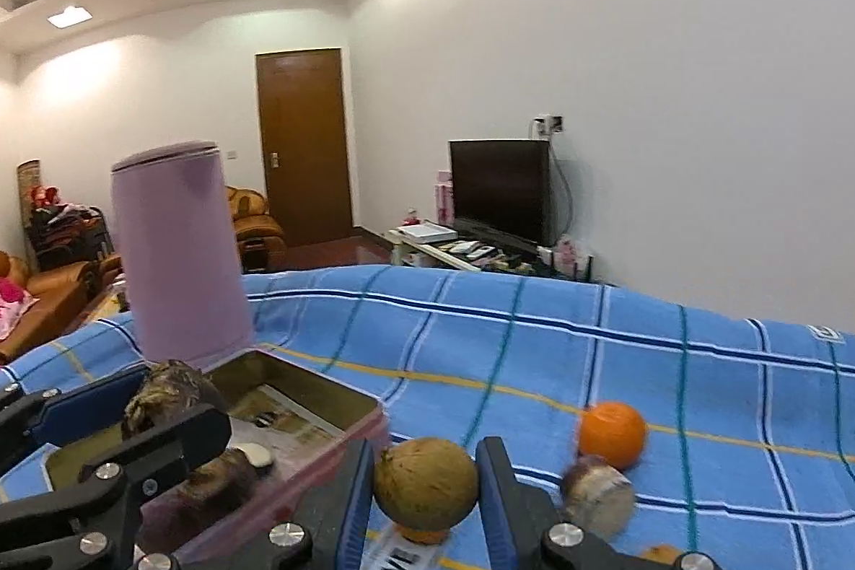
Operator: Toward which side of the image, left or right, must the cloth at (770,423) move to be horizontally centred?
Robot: Left
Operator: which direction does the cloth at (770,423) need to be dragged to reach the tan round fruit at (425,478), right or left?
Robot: Left
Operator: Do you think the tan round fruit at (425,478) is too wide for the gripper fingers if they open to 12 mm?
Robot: Yes
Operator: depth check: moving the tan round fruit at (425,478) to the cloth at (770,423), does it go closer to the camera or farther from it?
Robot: Farther
